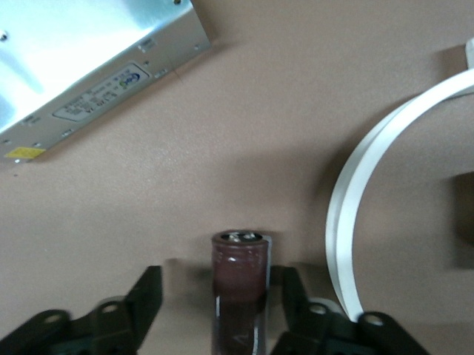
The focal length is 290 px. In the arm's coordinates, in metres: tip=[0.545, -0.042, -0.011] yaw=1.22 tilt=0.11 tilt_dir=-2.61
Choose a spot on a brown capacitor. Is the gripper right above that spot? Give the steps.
Brown capacitor: at (238, 285)
Where the gripper would land: (221, 289)
Gap right in the picture ≈ 0.013 m
Gap up in the picture ≈ 0.017 m
Picture right, in the arm's axes = (cos(yaw), sin(yaw)) = (cos(1.22), sin(1.22)) = (0.344, 0.939)
Picture up, in the arm's axes = (-sin(yaw), cos(yaw)) = (-0.939, 0.344)
Move = gap right × picture right + gap up × picture up = 0.013 × (0.344, 0.939) + 0.017 × (-0.939, 0.344) = (-0.011, 0.018) m
Target = tip + move = (0.545, -0.042) + (-0.011, 0.018) = (0.534, -0.024) m
Distance to move = √((-0.011)² + 0.018²) = 0.021 m
Lined up (within 0.02 m)? 0.021 ≥ 0.02, so no
